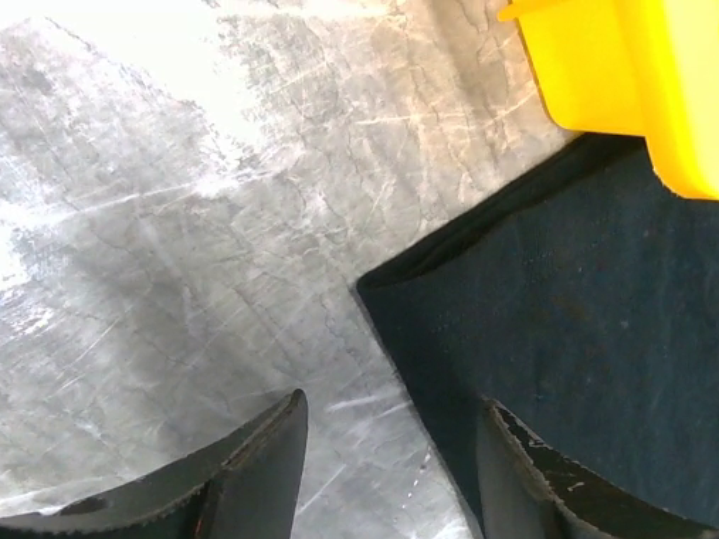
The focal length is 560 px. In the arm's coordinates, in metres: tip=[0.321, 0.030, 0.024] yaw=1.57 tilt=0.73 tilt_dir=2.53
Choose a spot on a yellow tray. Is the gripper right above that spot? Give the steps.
Yellow tray: at (645, 82)
Spot straight below the gripper: (369, 390)
Gap right in the picture ≈ 0.032 m
Gap up in the picture ≈ 0.077 m
Picture right, in the arm's axes = (cos(yaw), sin(yaw)) = (cos(1.57), sin(1.57)) = (0.001, 1.000)
Picture up, in the arm's axes = (-sin(yaw), cos(yaw)) = (-1.000, 0.001)
Move = gap right × picture right + gap up × picture up = 0.032 × (0.001, 1.000) + 0.077 × (-1.000, 0.001) = (-0.077, 0.032) m
New position = tip + move = (0.321, 0.030) + (-0.077, 0.032) = (0.244, 0.062) m
Distance to move = √((-0.077)² + 0.032²) = 0.083 m
Lined up (within 0.02 m)? 0.083 ≥ 0.02, so no
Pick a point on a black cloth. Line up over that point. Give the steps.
Black cloth: at (677, 339)
Spot straight below the gripper: (369, 390)
Gap right in the picture ≈ 0.119 m
Gap up in the picture ≈ 0.002 m
Picture right, in the arm's axes = (cos(yaw), sin(yaw)) = (cos(1.57), sin(1.57)) = (0.001, 1.000)
Picture up, in the arm's axes = (-sin(yaw), cos(yaw)) = (-1.000, 0.001)
Move = gap right × picture right + gap up × picture up = 0.119 × (0.001, 1.000) + 0.002 × (-1.000, 0.001) = (-0.002, 0.119) m
New position = tip + move = (0.321, 0.030) + (-0.002, 0.119) = (0.319, 0.149) m
Distance to move = √((-0.002)² + 0.119²) = 0.119 m
Lined up before moving (within 0.02 m)? 0.119 ≥ 0.02, so no
